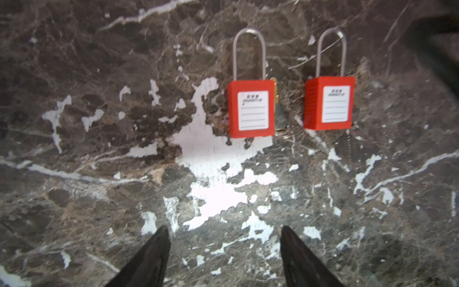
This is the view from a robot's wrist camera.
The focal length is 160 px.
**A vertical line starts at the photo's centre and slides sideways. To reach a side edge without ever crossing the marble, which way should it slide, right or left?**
right

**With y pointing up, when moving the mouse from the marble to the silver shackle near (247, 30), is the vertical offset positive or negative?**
positive

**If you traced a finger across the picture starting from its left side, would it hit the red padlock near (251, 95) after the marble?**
yes

